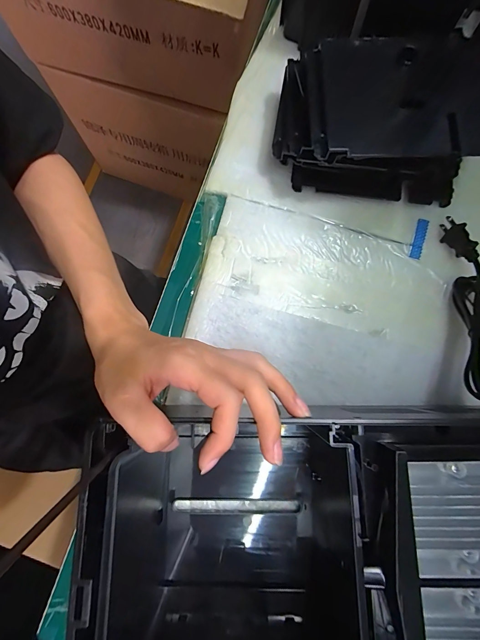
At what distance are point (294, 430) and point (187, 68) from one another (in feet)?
2.475

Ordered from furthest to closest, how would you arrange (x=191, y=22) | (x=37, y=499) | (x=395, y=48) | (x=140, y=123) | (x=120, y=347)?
(x=140, y=123)
(x=37, y=499)
(x=191, y=22)
(x=395, y=48)
(x=120, y=347)

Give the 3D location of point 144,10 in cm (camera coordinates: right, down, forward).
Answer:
(-18.0, -58.5, 57.1)

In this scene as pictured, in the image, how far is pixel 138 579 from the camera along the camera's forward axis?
286 millimetres

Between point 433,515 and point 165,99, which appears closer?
point 433,515

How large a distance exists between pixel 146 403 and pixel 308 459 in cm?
19.4

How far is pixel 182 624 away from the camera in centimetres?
26.7

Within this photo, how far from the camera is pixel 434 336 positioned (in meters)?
0.325

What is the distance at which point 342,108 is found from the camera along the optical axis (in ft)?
0.958

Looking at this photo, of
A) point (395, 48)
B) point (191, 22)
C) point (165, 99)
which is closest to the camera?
point (395, 48)

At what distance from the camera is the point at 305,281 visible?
34.1cm

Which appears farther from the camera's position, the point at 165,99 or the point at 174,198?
the point at 174,198

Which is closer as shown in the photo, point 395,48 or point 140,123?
point 395,48

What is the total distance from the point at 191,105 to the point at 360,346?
73.3 cm

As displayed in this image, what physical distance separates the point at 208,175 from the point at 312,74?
0.148 meters

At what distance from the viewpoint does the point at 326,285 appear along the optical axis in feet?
1.118

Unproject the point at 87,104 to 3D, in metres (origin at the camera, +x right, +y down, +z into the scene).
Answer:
(-0.432, -0.610, 0.857)

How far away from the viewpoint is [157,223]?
119.8cm

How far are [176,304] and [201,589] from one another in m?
0.282

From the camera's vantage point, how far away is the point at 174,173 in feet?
3.334

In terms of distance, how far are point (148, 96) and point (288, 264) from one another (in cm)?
70.5

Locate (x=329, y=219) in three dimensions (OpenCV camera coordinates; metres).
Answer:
(0.105, -0.118, 0.354)

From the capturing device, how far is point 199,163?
2.997ft
